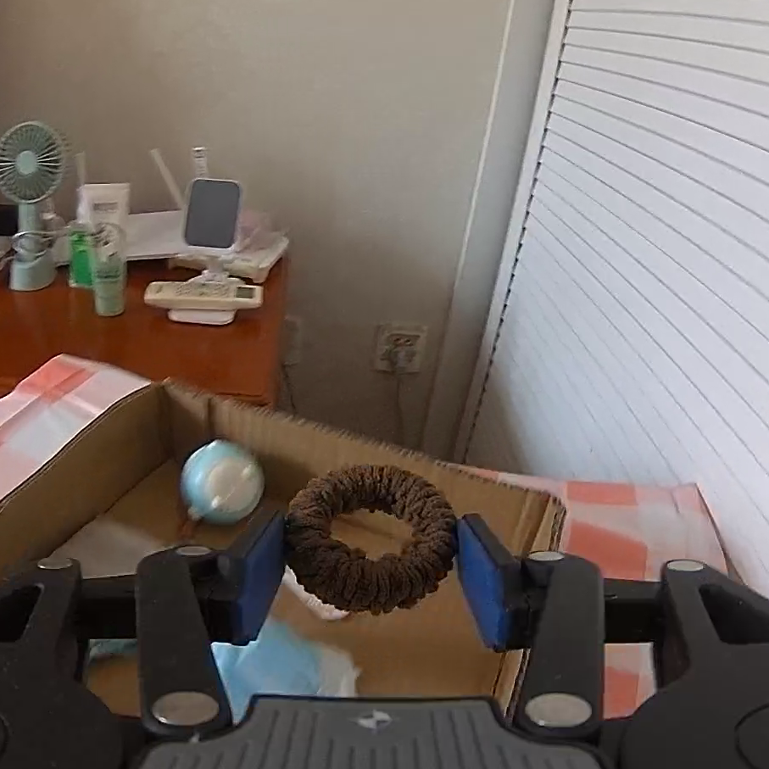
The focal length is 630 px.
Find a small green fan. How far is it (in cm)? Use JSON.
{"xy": [35, 152], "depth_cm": 64.9}
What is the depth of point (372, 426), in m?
1.132
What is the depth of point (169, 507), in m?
0.358
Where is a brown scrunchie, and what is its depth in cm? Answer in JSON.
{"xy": [331, 569], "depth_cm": 13.8}
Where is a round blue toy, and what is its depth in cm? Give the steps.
Location: (223, 477)
Opposite edges: (222, 441), (222, 524)
Apparent span = 524 - 441 = 83 px
Physical span ≈ 4.6 cm
Distance from the camera = focal length · physical span / apparent span = 630 · 4.6 / 83 = 34.9 cm
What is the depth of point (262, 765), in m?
0.051
